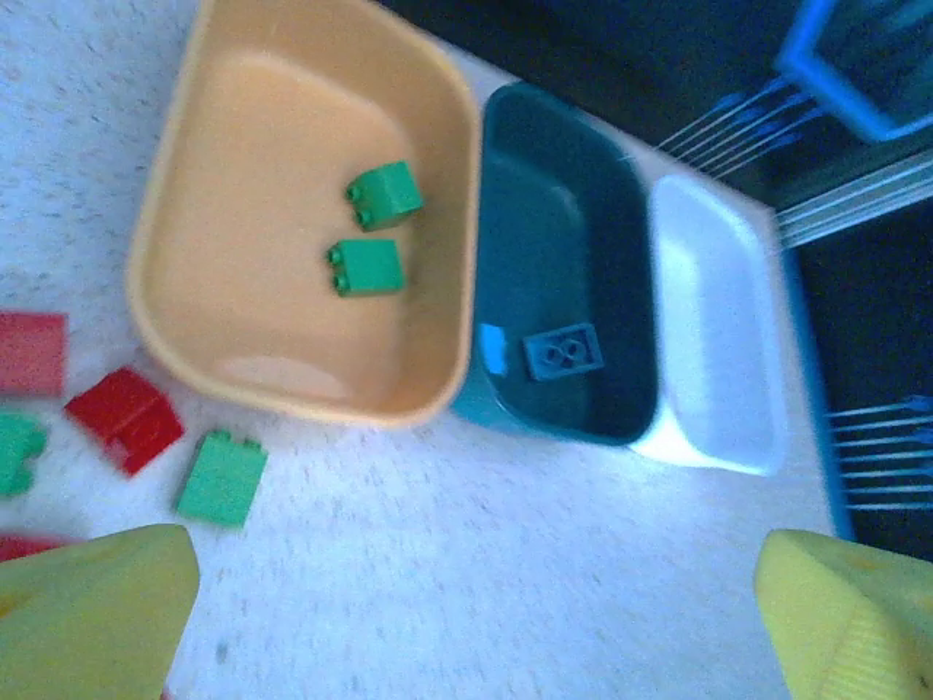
Would a sideways shift to the camera's right take the gripper toward or away from the chunky green brick seen at x=384, y=196?
Away from
If a hook dragged the orange-yellow bin seen at x=299, y=95 horizontally until it lined up with the picture's centre, would it move left or right?
Right
